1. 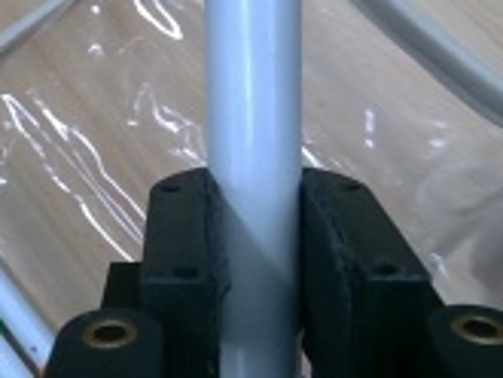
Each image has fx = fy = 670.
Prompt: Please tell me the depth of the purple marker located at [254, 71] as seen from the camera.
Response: 110 mm

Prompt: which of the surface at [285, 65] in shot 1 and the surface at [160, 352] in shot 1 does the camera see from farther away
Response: The surface at [285, 65] in shot 1

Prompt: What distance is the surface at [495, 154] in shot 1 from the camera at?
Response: 353 mm

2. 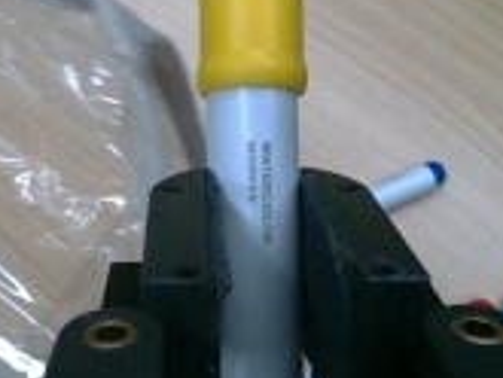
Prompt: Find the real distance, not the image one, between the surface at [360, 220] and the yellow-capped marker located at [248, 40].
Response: 38 mm

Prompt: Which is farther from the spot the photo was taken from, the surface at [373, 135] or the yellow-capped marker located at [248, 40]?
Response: The surface at [373, 135]

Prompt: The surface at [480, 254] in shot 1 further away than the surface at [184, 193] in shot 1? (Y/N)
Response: Y

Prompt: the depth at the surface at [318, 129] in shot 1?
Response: 351 mm

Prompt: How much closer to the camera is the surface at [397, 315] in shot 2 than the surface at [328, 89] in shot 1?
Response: 278 mm

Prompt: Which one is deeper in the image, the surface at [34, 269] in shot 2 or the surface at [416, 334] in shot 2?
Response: The surface at [34, 269] in shot 2

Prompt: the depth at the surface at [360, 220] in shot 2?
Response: 91 mm

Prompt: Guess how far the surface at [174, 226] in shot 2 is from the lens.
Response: 89 mm

